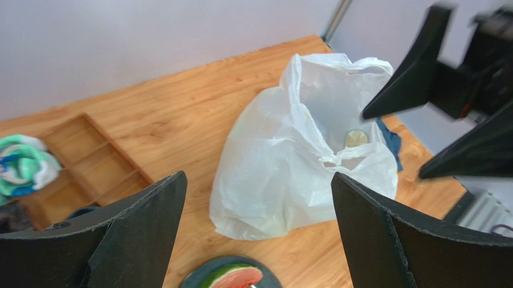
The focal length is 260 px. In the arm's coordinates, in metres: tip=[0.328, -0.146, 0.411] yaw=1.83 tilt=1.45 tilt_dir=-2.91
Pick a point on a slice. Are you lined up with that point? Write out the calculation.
Slice: at (235, 275)
Going straight down, the gripper lands at: (208, 268)
Gap right in the image ~ 0.046 m
Gap up in the image ~ -0.011 m
Image right, in the arm's axes = (cos(yaw), sin(yaw)) = (cos(1.83), sin(1.83)) = (-0.256, 0.967)
Image up, in the arm's axes = (-sin(yaw), cos(yaw)) = (-0.967, -0.256)
Move = gap right * image right + gap up * image up = 0.046 * (-0.256, 0.967) + (-0.011) * (-0.967, -0.256) = (-0.001, 0.047) m
New position = tip + move = (0.328, -0.146) + (-0.001, 0.047) = (0.327, -0.099) m
Distance to move = sqrt((-0.001)**2 + 0.047**2) = 0.047 m
Lined up (within 0.02 m)? 0.047 >= 0.02, so no
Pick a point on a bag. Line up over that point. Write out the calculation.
Bag: at (301, 138)
Going straight down, the gripper lands at: (208, 268)
Gap right in the image ~ 0.088 m
Gap up in the image ~ 0.131 m
Image right, in the arm's axes = (cos(yaw), sin(yaw)) = (cos(1.83), sin(1.83)) = (-0.256, 0.967)
Image up, in the arm's axes = (-sin(yaw), cos(yaw)) = (-0.967, -0.256)
Move = gap right * image right + gap up * image up = 0.088 * (-0.256, 0.967) + 0.131 * (-0.967, -0.256) = (-0.149, 0.052) m
New position = tip + move = (0.328, -0.146) + (-0.149, 0.052) = (0.179, -0.094) m
Distance to move = sqrt((-0.149)**2 + 0.052**2) = 0.158 m
Already lined up (within 0.02 m)? 0.158 >= 0.02, so no
